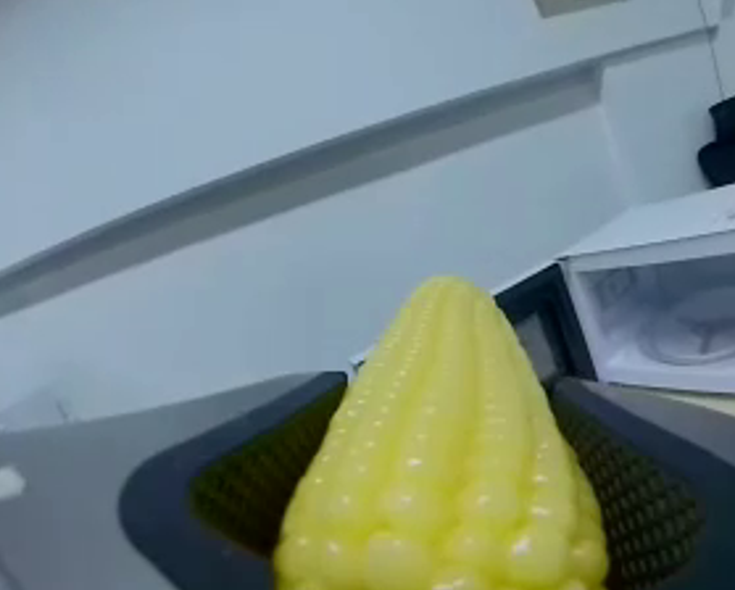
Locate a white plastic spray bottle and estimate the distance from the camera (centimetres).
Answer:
There isn't a white plastic spray bottle in this view.
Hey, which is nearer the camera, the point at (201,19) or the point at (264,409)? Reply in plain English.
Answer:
Comparing how far the point at (201,19) and the point at (264,409) are from the camera, the nearer is the point at (264,409).
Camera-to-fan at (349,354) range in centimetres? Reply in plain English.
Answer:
I can't spot any fan.
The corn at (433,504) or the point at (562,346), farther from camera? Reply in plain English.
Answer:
Out of the corn at (433,504) and the point at (562,346), the one further from the camera is the point at (562,346).
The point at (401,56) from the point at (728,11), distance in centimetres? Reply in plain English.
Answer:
The distance from the point at (401,56) to the point at (728,11) is 143.6 cm.
